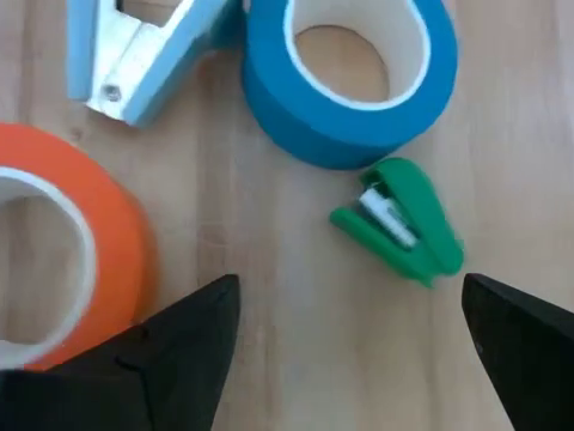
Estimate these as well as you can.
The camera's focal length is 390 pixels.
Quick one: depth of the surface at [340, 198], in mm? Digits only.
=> 117
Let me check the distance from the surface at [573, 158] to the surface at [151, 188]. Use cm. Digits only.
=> 14.5
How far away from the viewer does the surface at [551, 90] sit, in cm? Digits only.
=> 13.7
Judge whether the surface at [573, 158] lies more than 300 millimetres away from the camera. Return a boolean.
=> false
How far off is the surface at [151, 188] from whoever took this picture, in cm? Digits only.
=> 10.8
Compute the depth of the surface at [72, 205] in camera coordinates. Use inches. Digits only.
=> 3.3
